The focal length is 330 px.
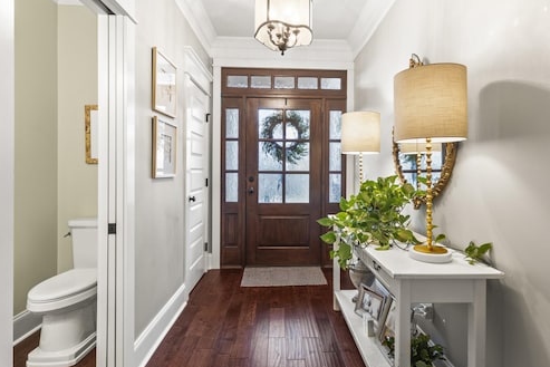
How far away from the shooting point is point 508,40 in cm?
120

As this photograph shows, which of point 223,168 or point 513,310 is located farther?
point 223,168

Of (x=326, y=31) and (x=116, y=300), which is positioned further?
(x=326, y=31)

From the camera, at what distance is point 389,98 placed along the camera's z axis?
98.1 inches

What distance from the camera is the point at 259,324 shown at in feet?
8.03

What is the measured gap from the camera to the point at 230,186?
3.85 metres

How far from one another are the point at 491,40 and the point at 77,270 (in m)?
2.77

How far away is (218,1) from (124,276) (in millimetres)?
2370

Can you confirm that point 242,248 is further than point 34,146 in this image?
Yes

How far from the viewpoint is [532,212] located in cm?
110

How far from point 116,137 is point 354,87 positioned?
9.29 feet

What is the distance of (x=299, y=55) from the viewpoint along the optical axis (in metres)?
3.74

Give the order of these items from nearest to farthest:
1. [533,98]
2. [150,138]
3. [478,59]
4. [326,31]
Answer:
1. [533,98]
2. [478,59]
3. [150,138]
4. [326,31]

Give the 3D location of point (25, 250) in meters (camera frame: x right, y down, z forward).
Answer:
(-1.74, 0.46, 2.39)

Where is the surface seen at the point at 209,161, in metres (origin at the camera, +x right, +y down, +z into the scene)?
(-0.75, -0.26, 3.77)

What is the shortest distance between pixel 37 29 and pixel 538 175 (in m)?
3.17

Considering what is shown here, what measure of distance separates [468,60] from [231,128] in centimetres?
275

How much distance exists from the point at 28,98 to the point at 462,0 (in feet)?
9.18

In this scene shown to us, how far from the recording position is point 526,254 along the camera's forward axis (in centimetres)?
113

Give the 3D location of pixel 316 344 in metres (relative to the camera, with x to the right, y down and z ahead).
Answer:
(0.27, 1.05, 2.15)

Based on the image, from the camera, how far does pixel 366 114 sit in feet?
8.07

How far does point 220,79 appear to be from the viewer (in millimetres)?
3762

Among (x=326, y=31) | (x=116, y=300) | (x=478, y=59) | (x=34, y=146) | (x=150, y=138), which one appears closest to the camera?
(x=478, y=59)
